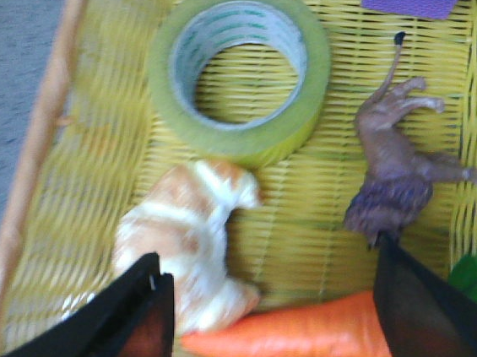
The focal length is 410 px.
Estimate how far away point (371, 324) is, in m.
0.222
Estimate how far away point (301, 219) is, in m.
0.275
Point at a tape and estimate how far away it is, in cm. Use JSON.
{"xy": [236, 12], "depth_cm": 26.6}
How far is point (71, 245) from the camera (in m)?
0.247
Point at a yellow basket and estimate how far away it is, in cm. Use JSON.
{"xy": [90, 161], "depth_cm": 26.3}
